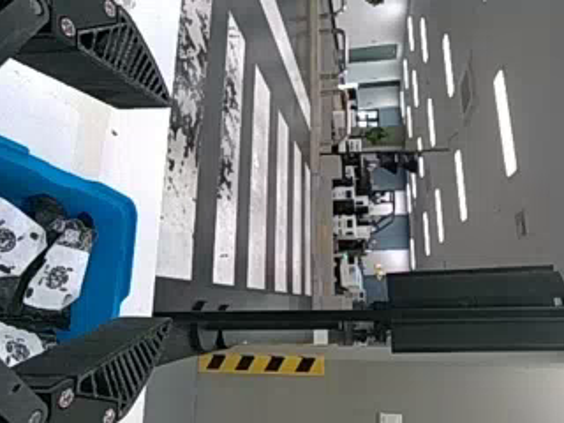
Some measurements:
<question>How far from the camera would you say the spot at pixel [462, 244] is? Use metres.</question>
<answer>6.702</answer>
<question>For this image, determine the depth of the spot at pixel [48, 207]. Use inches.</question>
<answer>16.4</answer>
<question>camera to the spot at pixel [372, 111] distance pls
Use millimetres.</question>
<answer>9689</answer>
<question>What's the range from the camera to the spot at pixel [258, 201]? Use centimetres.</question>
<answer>375.8</answer>
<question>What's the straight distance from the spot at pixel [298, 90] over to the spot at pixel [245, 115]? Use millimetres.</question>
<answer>2899</answer>
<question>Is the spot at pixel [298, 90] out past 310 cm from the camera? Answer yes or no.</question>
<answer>yes</answer>
